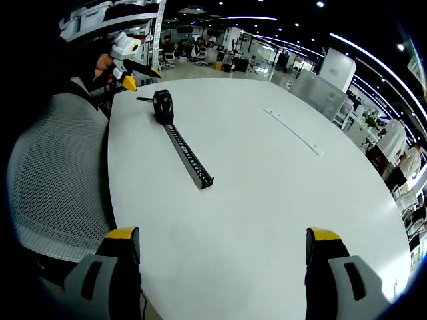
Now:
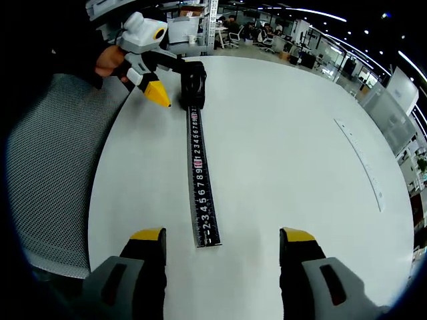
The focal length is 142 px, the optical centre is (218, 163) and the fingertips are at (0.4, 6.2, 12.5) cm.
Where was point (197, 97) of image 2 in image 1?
[169, 114]
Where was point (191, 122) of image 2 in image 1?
[170, 131]
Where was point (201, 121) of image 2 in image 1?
[177, 129]
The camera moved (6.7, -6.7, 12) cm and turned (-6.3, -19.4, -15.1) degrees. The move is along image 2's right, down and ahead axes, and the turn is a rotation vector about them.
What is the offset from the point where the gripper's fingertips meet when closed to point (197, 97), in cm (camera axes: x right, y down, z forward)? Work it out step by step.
Same point in image 1: (169, 114)
Lens distortion: too large to triangulate
Depth ≈ 23.5 cm
Right of the camera ≈ -3.8 cm
Down from the camera ≈ -12.0 cm
Offset = (right, down, depth) - fingertips = (-3.8, -12.0, 23.5) - (0.4, 6.2, 12.5) = (-4.2, -18.2, 11.0) cm
If I closed now, would that point be between the fingertips? no
